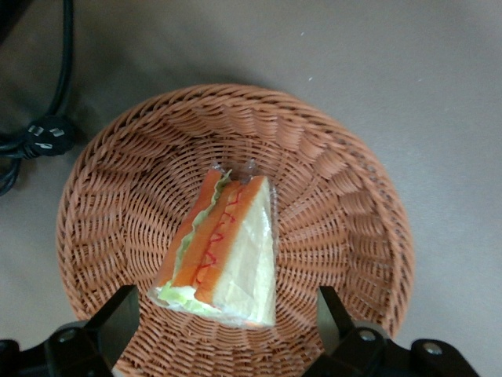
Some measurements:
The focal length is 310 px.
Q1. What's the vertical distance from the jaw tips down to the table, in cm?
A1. Around 13.0 cm.

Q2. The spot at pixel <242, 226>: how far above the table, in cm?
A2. Around 8.7 cm.

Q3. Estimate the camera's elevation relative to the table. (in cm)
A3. Around 27.4 cm.

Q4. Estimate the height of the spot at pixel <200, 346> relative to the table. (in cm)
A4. Around 1.7 cm.

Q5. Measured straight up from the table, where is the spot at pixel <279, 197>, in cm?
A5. Around 1.9 cm.

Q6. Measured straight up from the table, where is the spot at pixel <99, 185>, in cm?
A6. Around 4.1 cm.

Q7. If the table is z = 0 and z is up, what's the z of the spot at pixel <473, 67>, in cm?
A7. Around 0.0 cm.

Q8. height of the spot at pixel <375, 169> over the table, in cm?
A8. Around 5.6 cm.

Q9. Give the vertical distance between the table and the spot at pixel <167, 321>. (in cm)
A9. Around 1.5 cm.

